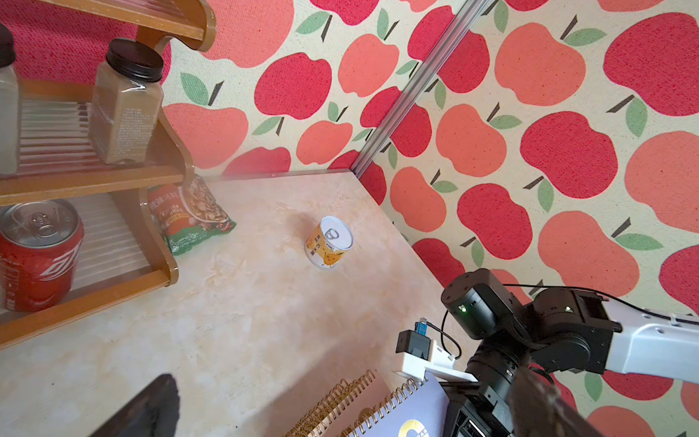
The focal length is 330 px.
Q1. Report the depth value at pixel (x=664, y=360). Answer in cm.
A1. Pixel (x=664, y=360) sits about 33.7cm away.

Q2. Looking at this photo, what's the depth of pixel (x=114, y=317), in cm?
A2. About 37.2cm.

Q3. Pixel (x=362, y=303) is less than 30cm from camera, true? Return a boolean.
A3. false

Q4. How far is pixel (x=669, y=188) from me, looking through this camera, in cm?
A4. Somewhere near 61.9cm.

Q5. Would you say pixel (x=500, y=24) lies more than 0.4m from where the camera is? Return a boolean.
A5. true

